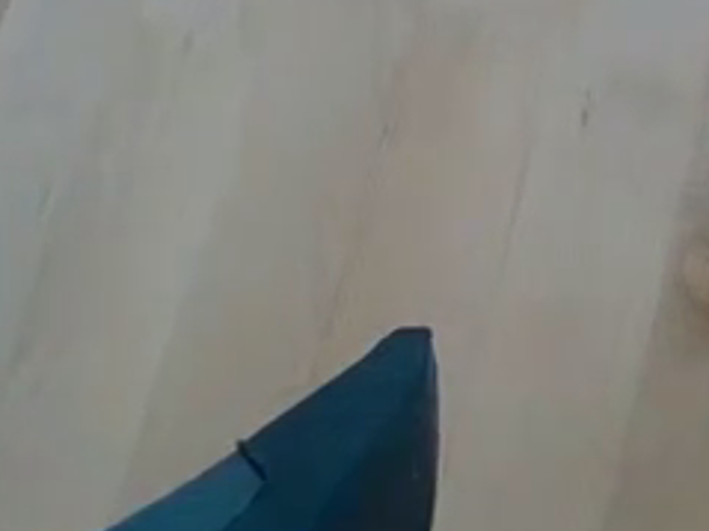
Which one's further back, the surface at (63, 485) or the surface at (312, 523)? The surface at (63, 485).
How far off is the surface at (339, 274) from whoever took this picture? Approx. 11.7 inches.
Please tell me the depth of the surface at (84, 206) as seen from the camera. Approx. 12.7 inches.
